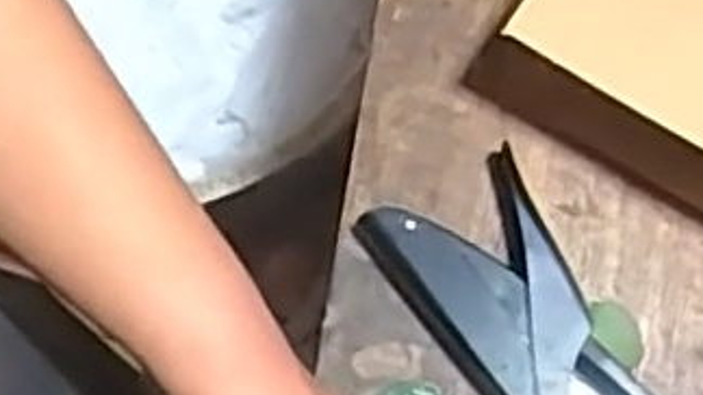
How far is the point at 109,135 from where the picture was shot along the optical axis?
1.350ft

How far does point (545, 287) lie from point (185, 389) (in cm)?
18.3

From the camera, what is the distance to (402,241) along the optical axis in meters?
0.558

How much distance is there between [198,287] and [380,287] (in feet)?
0.549

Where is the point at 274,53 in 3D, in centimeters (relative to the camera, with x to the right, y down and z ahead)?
(-6.5, -12.1, 107.9)

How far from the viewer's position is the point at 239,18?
108.3 cm

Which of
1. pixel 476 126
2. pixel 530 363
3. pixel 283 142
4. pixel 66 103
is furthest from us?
pixel 283 142

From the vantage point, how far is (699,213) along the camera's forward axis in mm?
565

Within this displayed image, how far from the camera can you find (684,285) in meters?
0.562

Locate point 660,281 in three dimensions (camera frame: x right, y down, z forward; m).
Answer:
(0.136, 0.037, 0.564)

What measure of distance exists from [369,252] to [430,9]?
123 mm

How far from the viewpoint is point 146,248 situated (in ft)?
1.359

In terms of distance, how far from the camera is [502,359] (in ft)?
1.754

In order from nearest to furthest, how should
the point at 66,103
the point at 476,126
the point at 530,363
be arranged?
the point at 66,103 < the point at 530,363 < the point at 476,126

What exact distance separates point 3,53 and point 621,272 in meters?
0.294

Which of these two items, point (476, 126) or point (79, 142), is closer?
point (79, 142)

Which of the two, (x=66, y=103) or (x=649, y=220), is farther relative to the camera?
(x=649, y=220)

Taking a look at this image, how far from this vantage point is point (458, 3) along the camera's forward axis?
1.989 ft

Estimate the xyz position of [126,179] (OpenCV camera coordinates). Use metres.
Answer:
(-0.072, -0.006, 0.413)

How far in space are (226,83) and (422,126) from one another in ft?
1.626

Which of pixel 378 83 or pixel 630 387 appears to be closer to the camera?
pixel 630 387

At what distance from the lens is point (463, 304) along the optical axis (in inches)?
21.55

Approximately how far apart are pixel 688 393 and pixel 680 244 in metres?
0.066
